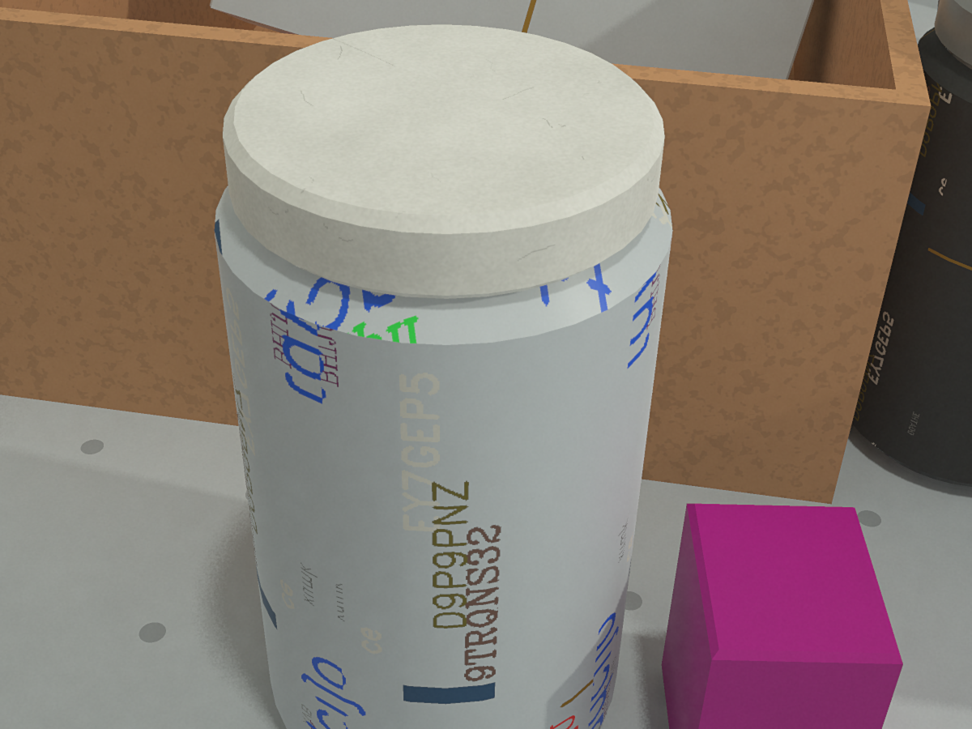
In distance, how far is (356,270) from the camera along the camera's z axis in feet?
0.65

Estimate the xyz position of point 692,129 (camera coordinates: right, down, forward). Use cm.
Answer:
(4.7, -5.4, 29.8)

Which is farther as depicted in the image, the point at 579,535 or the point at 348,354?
the point at 579,535

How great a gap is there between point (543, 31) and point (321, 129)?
241 millimetres

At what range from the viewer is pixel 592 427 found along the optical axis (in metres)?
0.22

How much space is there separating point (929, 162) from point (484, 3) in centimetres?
17.6

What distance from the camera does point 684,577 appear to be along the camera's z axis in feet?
0.92

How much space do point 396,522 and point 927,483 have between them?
0.652ft

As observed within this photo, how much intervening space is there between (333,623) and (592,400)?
0.07 m

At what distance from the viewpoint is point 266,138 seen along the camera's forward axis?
0.21 metres

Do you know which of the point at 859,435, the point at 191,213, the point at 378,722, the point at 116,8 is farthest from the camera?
the point at 116,8

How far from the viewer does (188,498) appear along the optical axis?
0.35 metres

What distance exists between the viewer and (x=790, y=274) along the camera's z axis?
0.32 m

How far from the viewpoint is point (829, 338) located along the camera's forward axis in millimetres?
326

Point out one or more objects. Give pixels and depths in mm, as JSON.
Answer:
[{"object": "jar", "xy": [443, 370], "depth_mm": 203}]

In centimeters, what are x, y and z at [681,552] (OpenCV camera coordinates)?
(4.3, 4.1, 28.4)

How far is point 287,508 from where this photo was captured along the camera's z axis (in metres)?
0.24

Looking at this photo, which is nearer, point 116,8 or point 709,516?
point 709,516
